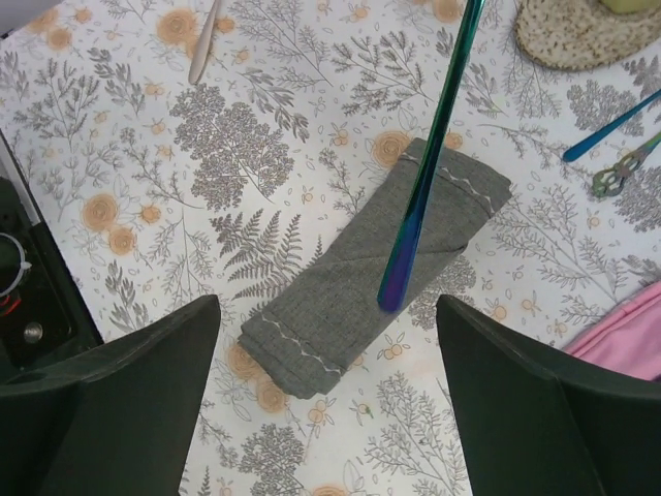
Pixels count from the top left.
Input: Tell me how far into the scene the surface at (146, 151) sits, measured from the camera.
Output: About 0.420 metres.
Input: What's the range from the camera to the surface at (366, 301)?
Output: Close to 0.339 metres.
Input: Is the surface at (599, 409) farther from the camera than the surface at (558, 182), or is it the other way around?
Output: It's the surface at (558, 182).
Input: For this image, determine the depth of the surface at (440, 411).
Output: That's 0.344 metres.
Input: depth from camera for the surface at (639, 122)
Output: Its depth is about 0.368 metres.
Input: How far away from the viewer does the surface at (61, 206) sit?
Output: Approximately 0.420 metres.
Input: What's the distance between the surface at (61, 206) and the surface at (366, 301)?
Output: Close to 0.334 metres.
